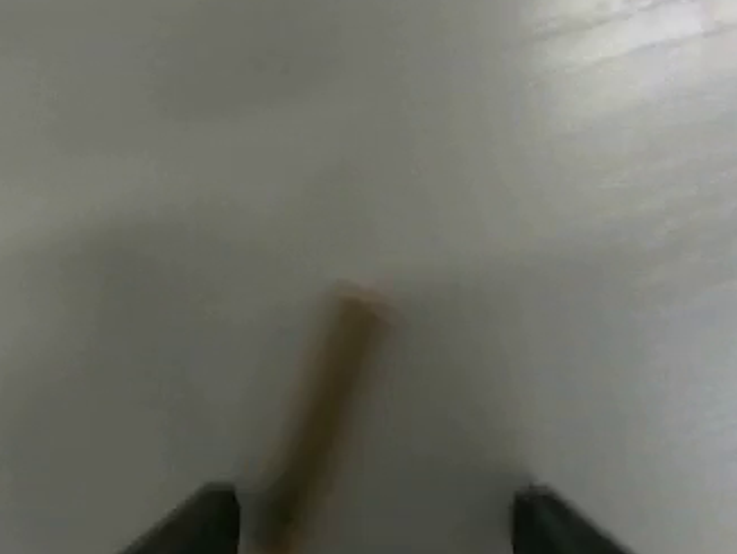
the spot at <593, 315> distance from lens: 0.14 m
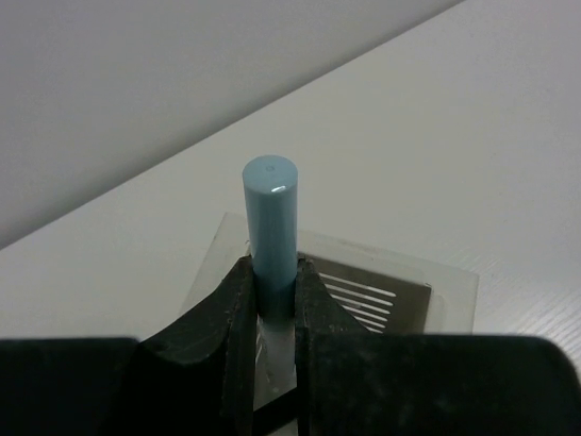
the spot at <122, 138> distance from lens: 0.34 m
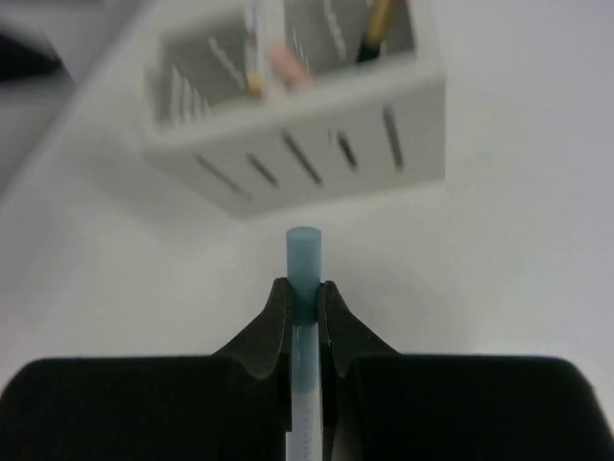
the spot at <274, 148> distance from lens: 0.24 m
